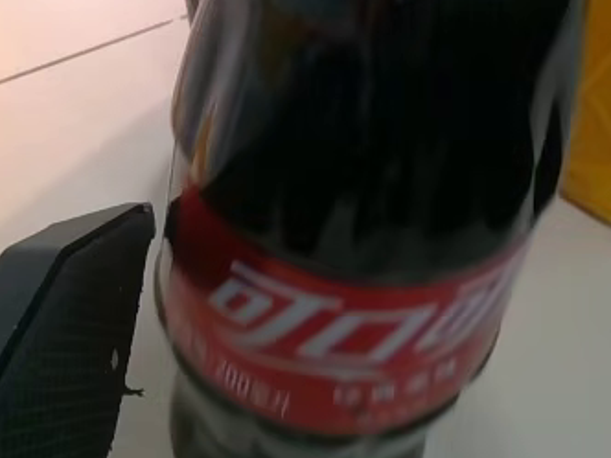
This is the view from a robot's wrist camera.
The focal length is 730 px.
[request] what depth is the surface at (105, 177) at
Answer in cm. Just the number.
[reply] 21.1
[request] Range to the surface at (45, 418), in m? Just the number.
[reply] 0.071
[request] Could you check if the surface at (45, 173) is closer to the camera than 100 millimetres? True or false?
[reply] false
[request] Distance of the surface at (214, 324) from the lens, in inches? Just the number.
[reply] 3.6
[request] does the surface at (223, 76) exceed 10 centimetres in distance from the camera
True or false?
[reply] false
